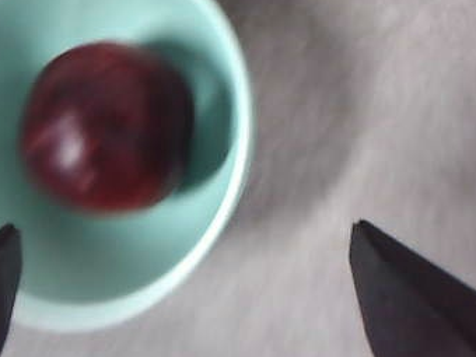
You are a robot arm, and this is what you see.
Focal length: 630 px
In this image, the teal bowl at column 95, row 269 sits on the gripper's left.
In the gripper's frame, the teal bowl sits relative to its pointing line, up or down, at 6cm down.
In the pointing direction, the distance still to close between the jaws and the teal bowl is 8cm.
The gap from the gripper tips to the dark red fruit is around 8cm.
